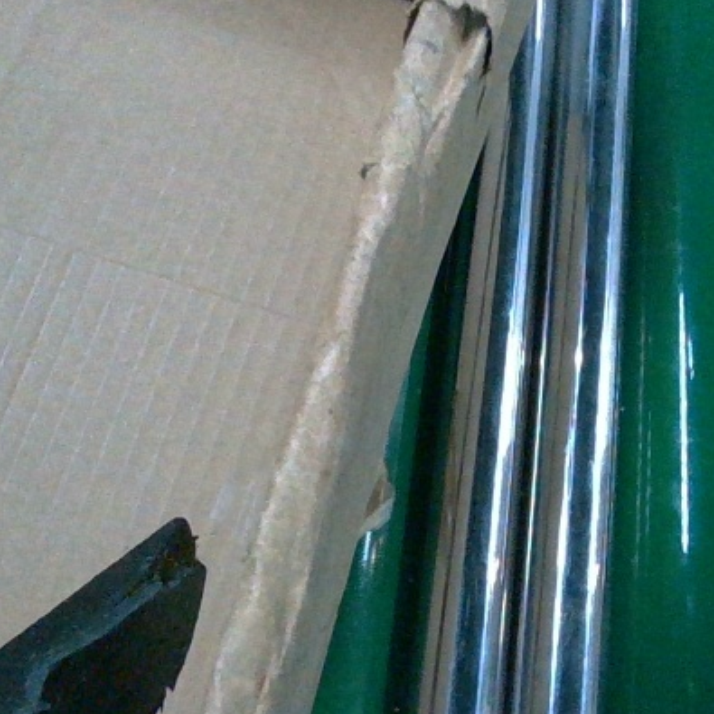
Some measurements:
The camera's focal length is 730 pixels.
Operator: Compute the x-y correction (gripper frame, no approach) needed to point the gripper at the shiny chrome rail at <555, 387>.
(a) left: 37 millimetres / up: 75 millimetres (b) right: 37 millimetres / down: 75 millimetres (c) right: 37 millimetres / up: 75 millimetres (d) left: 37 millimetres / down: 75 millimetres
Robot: (b)
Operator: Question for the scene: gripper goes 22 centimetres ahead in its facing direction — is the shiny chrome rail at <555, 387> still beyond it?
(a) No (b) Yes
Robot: (a)
